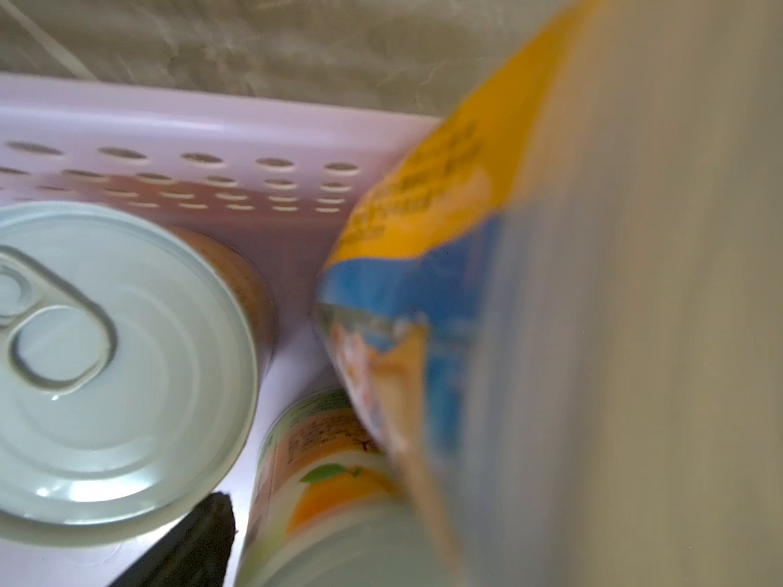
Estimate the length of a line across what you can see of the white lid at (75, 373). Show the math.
True span ≈ 6.8 cm
Endpoints: (71, 203), (79, 524)
Span in the image = sqrt((79 - 71)^2 + (524 - 203)^2) = 321 px
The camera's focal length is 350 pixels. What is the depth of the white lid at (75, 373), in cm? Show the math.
Distance from the camera = focal length * true span / span in the image = 350 * 6.8 / 321 = 7.4 cm
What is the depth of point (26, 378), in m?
0.07
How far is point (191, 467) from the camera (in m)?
0.08
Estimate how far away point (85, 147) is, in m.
0.07
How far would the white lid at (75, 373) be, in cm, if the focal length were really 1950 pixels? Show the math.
Distance from the camera = focal length * true span / span in the image = 1950 * 6.8 / 321 = 41.3 cm
